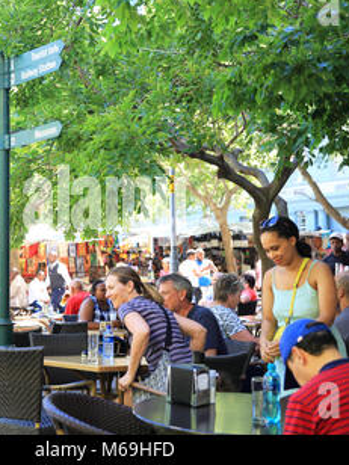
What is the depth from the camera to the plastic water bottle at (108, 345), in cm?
696.1
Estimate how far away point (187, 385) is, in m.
4.012
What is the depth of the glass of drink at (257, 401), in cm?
380.7
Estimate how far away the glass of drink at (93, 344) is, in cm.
703.5
